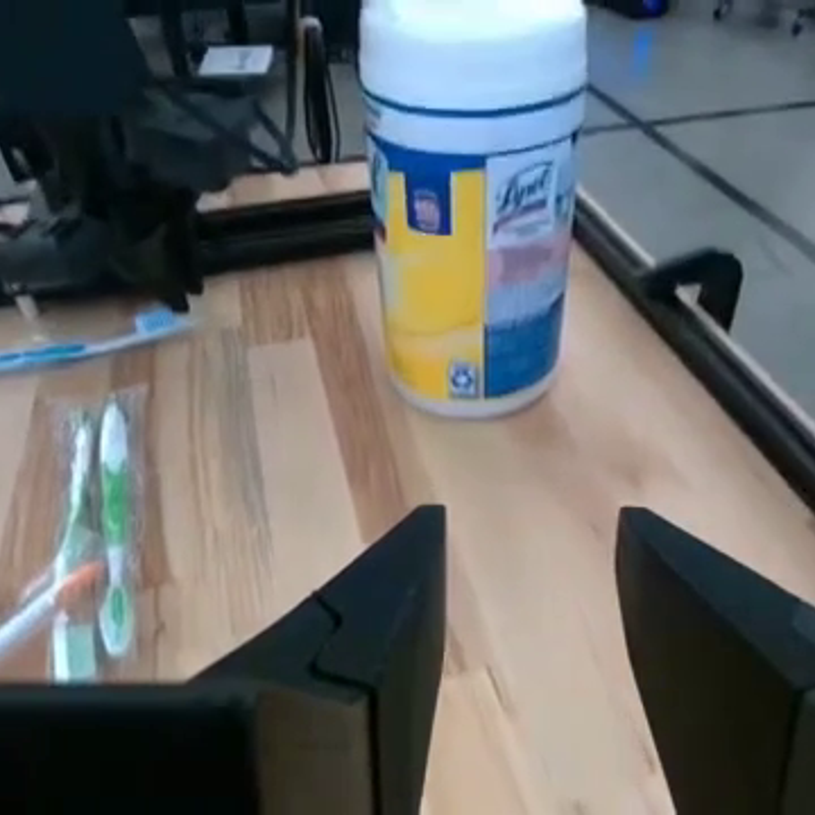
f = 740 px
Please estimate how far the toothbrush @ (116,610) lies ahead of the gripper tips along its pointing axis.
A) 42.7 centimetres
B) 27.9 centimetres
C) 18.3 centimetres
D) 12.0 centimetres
C
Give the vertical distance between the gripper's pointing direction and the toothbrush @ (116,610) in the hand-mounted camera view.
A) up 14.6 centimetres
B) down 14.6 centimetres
B
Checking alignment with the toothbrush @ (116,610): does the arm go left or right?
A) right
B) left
B
